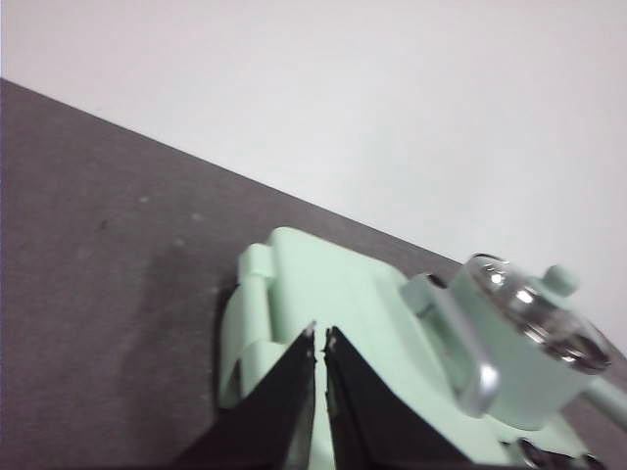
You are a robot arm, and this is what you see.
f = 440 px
- How far is point <493, 385> away from the grill cover near <332, 294> (centimeters)? Reply in plain English.
- approx 14.0 cm
- Which of point <128, 96> or the grill cover near <332, 294> is the shorter distance from the camera? Reply in plain English.
- Looks like the grill cover near <332, 294>.
- Can you measure point <59, 23> to point <384, 44> (centimeters)? Reply in plain English.
- Just about 44.9 cm.
- Compared with point <217, 257>, is point <384, 44> closer to the camera? Write 1 for yes and 0 for no.
- 0
- Is point <59, 23> nearer the camera than point <201, 317>, or is it the reverse? Reply in plain English.
- It's point <201, 317>.
- Distance of point <493, 385> from the lens (centimeters)? Reply in plain English.
- Maybe 32.5 cm.
